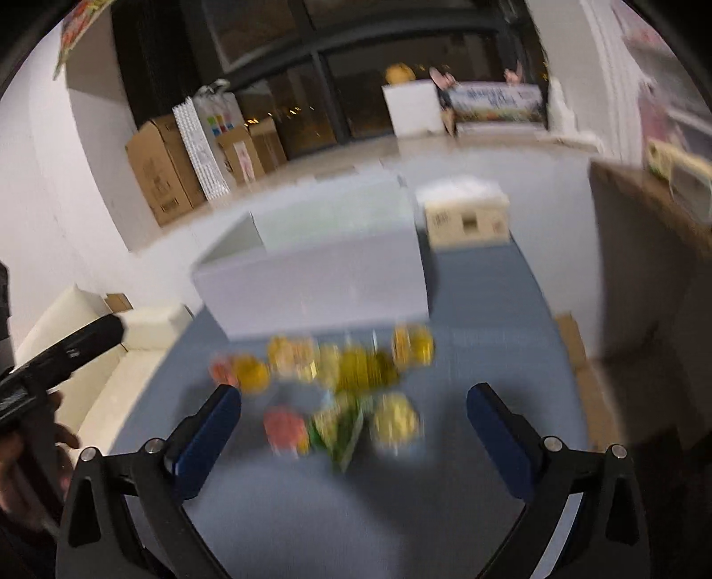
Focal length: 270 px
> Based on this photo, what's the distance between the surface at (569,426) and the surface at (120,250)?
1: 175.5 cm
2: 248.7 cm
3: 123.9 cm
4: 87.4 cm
3
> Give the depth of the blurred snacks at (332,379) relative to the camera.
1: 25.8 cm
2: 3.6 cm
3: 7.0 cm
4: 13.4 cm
1
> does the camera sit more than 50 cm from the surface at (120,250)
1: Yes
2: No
1
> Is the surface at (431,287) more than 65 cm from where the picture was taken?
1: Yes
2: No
2
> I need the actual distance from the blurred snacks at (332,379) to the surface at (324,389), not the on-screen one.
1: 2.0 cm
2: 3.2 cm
1
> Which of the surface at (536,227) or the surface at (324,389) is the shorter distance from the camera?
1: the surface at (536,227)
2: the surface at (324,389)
2
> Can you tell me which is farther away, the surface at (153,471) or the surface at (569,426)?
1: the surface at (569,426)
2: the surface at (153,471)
1
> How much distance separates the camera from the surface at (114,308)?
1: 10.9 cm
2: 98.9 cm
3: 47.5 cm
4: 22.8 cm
2
